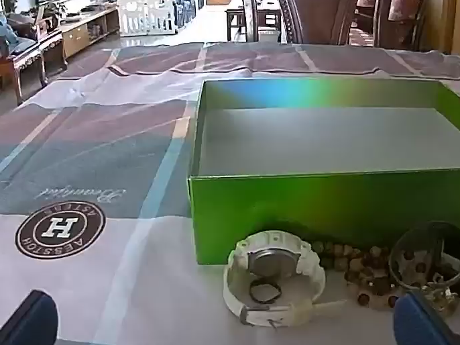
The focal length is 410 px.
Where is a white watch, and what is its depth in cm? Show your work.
Position in the image: (269, 257)
Edge pixels: (269, 326), (280, 230)
Apparent span = √((280 − 269)² + (326 − 230)²) = 97 px
Physical span ≈ 6.2 cm
Distance from the camera = focal length × physical span / apparent span = 410 × 6.2 / 97 = 26.2 cm
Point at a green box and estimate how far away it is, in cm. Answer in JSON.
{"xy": [363, 208], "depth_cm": 26.8}
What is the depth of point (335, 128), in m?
0.46
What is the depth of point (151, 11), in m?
4.76
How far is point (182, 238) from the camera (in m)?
0.32
